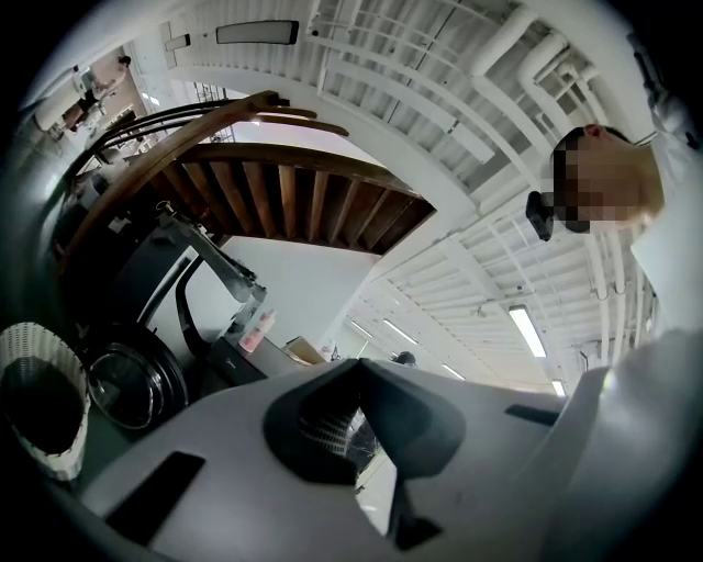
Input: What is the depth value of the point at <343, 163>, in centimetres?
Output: 106.4 cm
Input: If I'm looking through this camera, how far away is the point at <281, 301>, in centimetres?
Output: 190.4 cm
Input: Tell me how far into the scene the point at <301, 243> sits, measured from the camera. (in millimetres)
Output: 2106 mm
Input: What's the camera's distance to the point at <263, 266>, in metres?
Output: 1.914 m
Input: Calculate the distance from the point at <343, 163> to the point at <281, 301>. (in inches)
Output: 63.5 in
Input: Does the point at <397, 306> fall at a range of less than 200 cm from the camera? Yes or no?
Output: no
